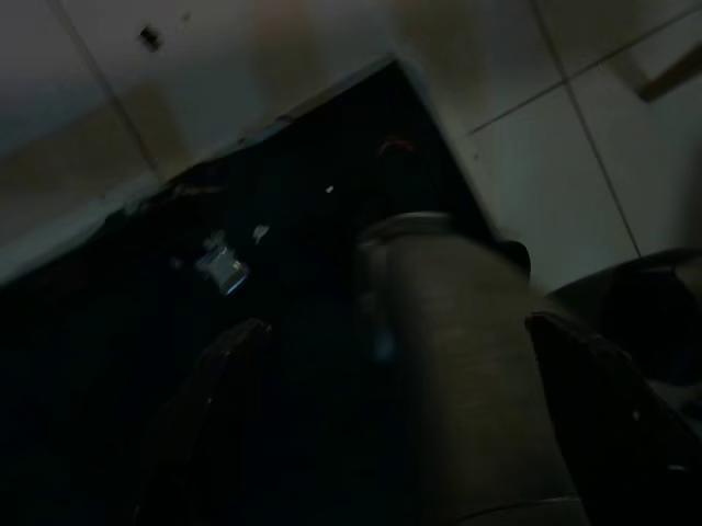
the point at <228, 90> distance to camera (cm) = 57.6
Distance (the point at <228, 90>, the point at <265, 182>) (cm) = 12.7
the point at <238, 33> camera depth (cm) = 56.7
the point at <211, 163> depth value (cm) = 58.1
